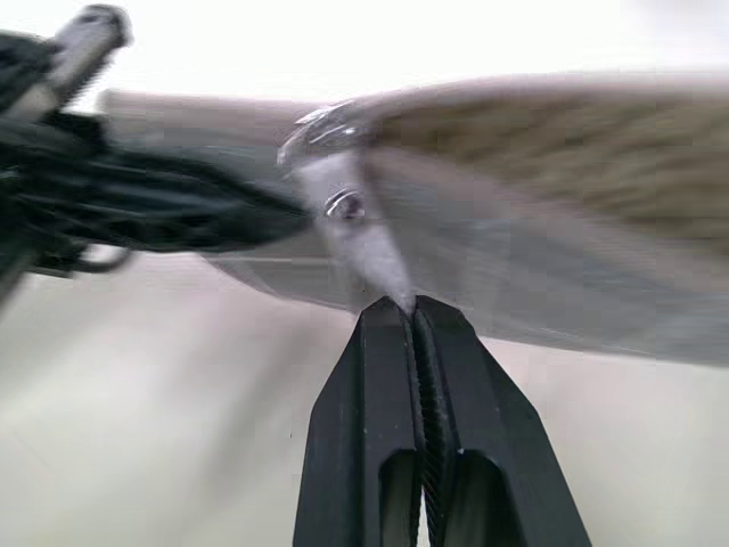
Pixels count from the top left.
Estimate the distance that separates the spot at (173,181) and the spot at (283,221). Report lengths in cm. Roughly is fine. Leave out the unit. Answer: 3
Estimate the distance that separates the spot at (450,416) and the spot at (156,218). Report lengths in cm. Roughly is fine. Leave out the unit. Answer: 8
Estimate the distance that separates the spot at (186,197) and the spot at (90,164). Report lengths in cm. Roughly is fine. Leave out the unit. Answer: 3
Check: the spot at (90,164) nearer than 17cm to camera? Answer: Yes
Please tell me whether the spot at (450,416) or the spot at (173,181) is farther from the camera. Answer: spot at (173,181)
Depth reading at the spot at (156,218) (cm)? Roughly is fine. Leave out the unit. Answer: 11
